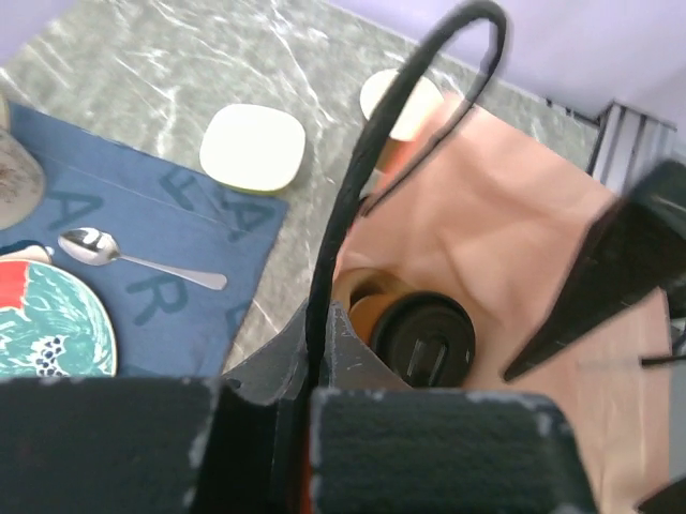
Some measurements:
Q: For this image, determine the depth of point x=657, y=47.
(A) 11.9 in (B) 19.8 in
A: B
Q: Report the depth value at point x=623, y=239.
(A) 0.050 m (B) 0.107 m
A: B
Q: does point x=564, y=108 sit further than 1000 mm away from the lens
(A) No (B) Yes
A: A
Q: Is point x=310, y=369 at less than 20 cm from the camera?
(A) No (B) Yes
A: B
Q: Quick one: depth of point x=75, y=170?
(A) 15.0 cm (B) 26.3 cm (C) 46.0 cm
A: C
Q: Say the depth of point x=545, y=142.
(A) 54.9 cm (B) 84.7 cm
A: A
